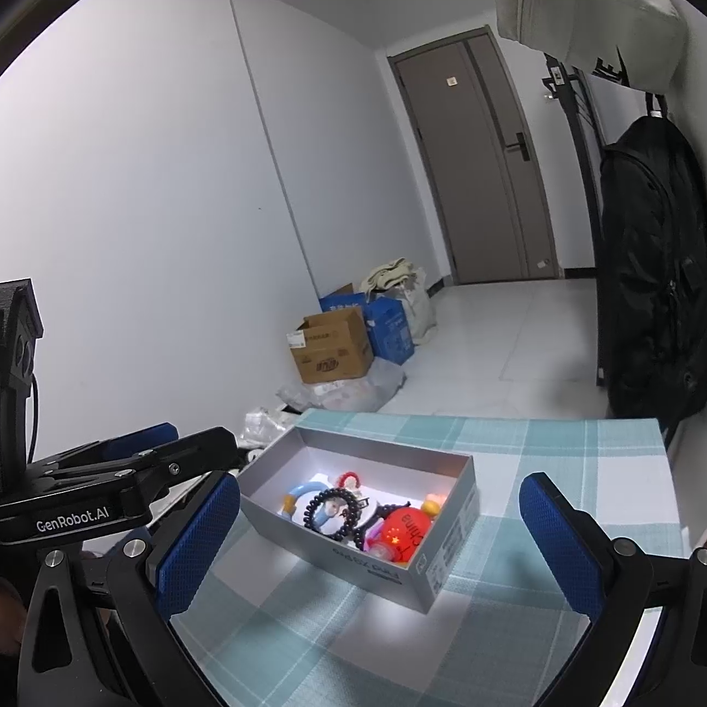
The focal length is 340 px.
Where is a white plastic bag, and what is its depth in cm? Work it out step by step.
Location: (370, 392)
Edges: (295, 409), (404, 375)
Size in the image = sqrt((404 - 295)**2 + (409 - 375)**2) = 114 px
Actual size ~ 44.4 cm
Distance from the camera = focal length * actual size / size in the image = 340 * 44.4 / 114 = 132.4 cm
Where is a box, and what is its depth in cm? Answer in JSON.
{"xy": [406, 471], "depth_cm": 26.8}
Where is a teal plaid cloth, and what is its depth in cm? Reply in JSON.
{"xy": [276, 631], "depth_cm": 18.3}
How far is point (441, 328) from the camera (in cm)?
183.4
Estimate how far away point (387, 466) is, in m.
0.277
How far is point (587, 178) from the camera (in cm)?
66.8
